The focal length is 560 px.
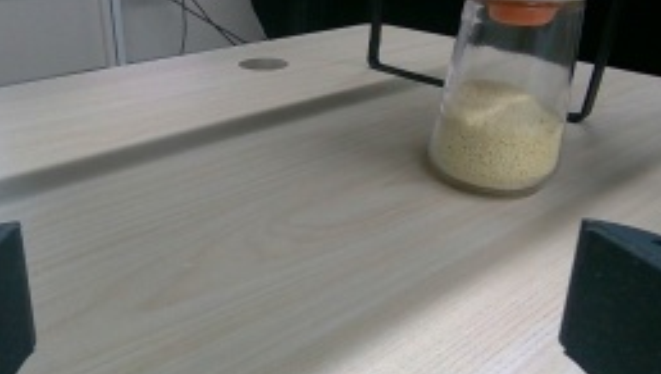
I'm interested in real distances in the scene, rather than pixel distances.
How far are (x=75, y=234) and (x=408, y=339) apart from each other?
0.624 feet

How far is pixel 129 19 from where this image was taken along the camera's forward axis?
5.250 ft

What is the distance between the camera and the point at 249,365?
22.4cm

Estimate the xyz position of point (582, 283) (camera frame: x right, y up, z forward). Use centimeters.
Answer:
(4.2, -1.6, 10.0)

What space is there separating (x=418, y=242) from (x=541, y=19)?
0.149 m

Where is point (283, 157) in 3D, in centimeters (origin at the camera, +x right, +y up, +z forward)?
(-3.7, 2.2, 42.4)

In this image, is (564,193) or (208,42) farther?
(208,42)

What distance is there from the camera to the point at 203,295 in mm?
261

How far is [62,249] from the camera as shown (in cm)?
28.5

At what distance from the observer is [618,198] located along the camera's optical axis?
400 mm

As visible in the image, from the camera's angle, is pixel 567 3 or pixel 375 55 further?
pixel 375 55

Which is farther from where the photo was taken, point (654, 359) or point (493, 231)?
point (493, 231)

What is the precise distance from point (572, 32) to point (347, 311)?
22.9 centimetres

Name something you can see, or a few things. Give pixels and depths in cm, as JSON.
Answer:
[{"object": "jar", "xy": [516, 49], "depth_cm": 35.5}]

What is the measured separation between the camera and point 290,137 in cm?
46.8

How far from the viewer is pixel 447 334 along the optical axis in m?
0.254

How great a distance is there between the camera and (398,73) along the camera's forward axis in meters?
0.675

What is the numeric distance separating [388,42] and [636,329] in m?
0.779
